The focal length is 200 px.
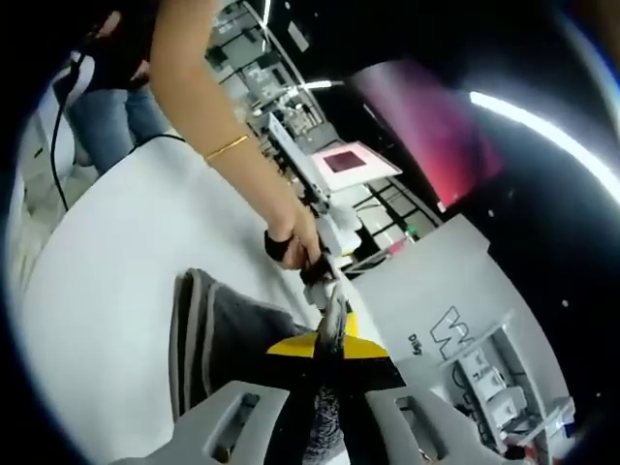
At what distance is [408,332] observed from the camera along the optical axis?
2354 millimetres

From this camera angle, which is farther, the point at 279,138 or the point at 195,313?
the point at 279,138

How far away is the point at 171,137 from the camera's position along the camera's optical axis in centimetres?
21.4

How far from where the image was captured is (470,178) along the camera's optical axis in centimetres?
52.3

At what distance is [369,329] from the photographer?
82.8cm

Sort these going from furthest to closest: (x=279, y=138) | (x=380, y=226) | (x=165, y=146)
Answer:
(x=380, y=226) > (x=279, y=138) > (x=165, y=146)

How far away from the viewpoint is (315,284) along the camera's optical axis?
28.7cm

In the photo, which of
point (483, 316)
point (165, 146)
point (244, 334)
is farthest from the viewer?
point (483, 316)

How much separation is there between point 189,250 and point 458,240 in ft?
10.415

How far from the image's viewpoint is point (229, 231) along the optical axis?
26.9 cm

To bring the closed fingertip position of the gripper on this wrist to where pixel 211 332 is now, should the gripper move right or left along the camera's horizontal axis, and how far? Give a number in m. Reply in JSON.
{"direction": "left", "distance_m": 0.097}

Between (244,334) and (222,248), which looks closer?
(244,334)

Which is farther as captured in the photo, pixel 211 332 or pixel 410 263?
pixel 410 263

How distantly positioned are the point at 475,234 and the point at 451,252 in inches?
19.71

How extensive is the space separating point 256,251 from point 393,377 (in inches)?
11.41

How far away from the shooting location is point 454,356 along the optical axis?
1.450 m

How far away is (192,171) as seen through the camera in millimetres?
242

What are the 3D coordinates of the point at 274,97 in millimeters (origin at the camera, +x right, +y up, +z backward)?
(-1217, 3697, -4176)

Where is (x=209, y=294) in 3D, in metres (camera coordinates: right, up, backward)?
(-0.096, -0.044, -0.153)

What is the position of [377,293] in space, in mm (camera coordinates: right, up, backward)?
(765, -708, -2731)

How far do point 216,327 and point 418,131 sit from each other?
0.723m

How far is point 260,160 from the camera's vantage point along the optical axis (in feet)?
0.736

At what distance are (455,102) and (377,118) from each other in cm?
33.4

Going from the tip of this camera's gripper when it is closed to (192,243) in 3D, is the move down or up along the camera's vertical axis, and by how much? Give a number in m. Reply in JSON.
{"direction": "up", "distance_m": 0.054}

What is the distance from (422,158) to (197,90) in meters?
0.618

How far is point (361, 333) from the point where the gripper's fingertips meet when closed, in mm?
610

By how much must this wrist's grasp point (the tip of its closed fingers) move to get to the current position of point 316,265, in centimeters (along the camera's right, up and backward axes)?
(-2.0, 2.2, -15.7)
